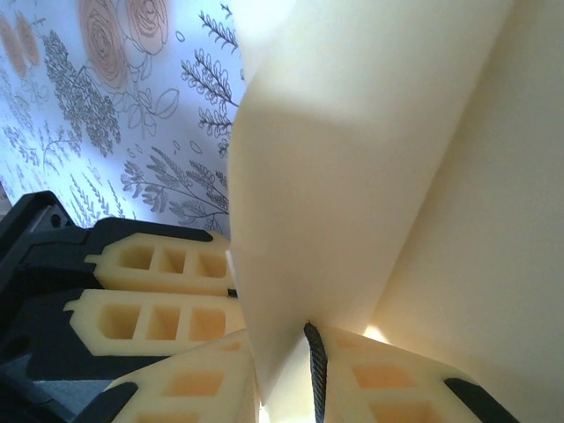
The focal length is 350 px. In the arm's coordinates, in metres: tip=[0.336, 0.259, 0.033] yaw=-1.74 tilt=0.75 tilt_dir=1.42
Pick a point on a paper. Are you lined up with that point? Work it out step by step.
Paper: pixel (352, 194)
Going straight down, the gripper lands at: (288, 342)
Offset right in the image: about 0.008 m
Offset up in the image: about 0.041 m
Image right, in the arm's axes = (cos(yaw), sin(yaw)) = (cos(-1.74), sin(-1.74)) = (-0.168, -0.986)
Image up, in the arm's axes = (-sin(yaw), cos(yaw)) = (0.986, -0.168)
Move = offset right * image right + offset up * image up = 0.008 * (-0.168, -0.986) + 0.041 * (0.986, -0.168) = (0.039, -0.015) m
New position = tip + move = (0.336, 0.259) + (0.039, -0.015) = (0.375, 0.244) m
Distance to move = sqrt(0.039^2 + (-0.015)^2) = 0.042 m
Lined up (within 0.02 m)? 0.042 >= 0.02, so no
